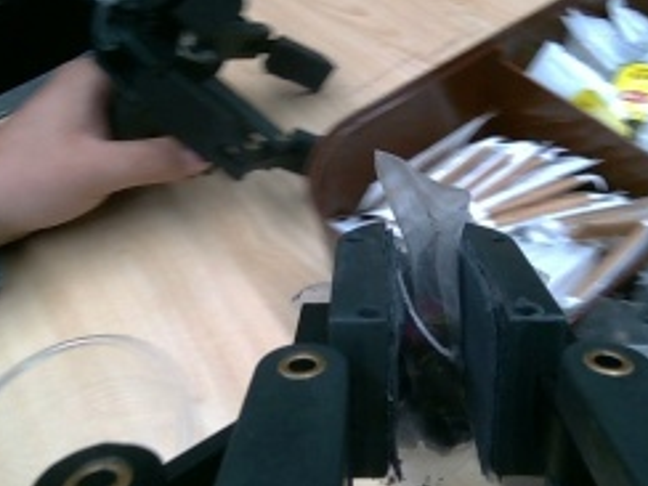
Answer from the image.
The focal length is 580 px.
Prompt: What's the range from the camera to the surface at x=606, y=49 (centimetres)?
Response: 27.6 centimetres

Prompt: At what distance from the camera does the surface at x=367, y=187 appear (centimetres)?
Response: 27.1 centimetres

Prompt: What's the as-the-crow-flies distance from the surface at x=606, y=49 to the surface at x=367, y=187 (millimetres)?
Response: 141 millimetres

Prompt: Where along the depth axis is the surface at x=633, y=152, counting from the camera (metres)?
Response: 0.231 metres

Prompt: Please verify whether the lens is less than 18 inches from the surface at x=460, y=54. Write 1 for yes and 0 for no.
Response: 1

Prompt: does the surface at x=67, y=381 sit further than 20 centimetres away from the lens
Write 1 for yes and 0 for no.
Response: 1

